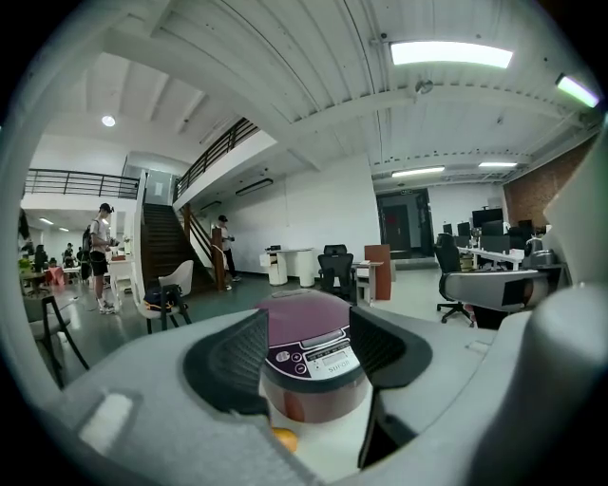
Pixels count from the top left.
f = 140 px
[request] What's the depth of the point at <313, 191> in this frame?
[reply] roughly 2.96 m
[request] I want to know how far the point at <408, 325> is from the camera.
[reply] roughly 0.07 m
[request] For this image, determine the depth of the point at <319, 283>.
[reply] roughly 2.79 m
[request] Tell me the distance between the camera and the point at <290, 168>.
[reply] roughly 3.02 m
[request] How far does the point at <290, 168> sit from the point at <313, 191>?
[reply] roughly 0.76 m
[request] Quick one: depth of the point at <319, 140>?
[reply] roughly 2.16 m
